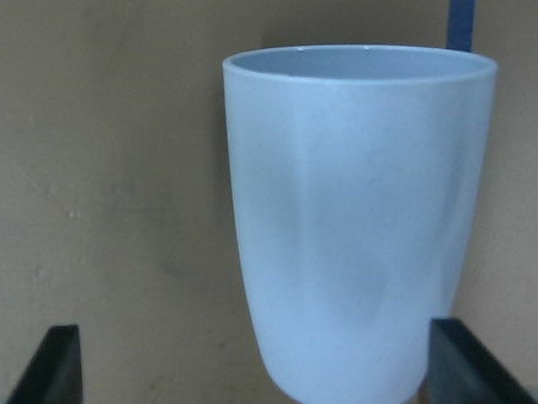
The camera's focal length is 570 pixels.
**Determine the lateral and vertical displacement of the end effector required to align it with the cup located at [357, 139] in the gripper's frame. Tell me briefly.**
1.0 inches right and 2.2 inches up.

